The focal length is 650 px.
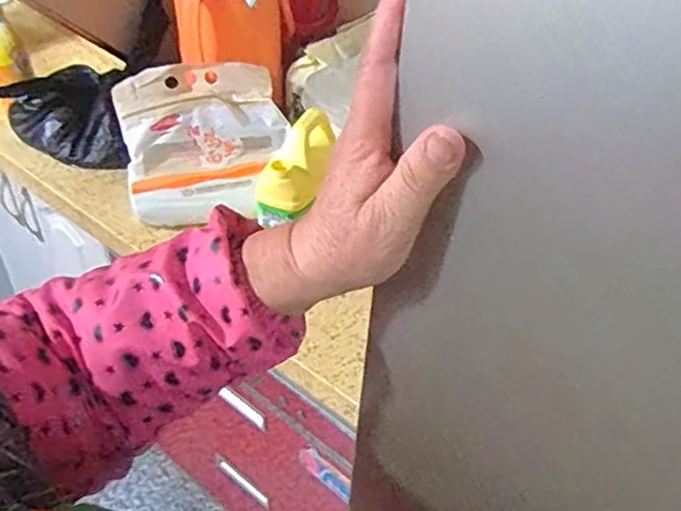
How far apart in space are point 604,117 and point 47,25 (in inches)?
62.72

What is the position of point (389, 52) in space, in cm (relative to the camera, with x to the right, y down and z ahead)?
(2.2, -9.2, 29.7)

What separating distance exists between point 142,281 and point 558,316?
19.64 inches

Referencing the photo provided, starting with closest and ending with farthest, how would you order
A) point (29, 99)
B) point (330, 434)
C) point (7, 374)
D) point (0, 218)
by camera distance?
point (7, 374) < point (330, 434) < point (29, 99) < point (0, 218)

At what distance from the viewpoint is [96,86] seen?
1.22m

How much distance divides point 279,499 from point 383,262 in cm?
149.4

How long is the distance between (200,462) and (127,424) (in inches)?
55.92

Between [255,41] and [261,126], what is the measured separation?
0.16 m

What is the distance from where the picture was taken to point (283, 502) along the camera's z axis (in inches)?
65.94

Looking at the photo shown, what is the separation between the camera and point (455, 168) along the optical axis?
29.5cm

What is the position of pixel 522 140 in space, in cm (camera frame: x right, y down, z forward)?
(18.9, -11.9, 66.6)

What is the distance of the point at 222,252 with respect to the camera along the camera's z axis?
0.37 m

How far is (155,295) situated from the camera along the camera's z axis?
37.8 centimetres

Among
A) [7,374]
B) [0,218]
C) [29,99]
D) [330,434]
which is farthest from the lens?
[0,218]

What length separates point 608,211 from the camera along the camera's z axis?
679 mm

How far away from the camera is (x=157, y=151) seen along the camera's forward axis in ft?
3.48

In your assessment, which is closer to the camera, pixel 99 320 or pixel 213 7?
pixel 99 320

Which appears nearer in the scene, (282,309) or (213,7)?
(282,309)

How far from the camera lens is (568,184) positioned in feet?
2.25

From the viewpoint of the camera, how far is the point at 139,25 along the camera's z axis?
129.1cm

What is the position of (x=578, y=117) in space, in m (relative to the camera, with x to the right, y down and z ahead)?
(0.240, -0.138, 0.641)

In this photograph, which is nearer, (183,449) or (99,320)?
(99,320)

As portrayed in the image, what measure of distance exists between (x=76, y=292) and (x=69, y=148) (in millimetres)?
868
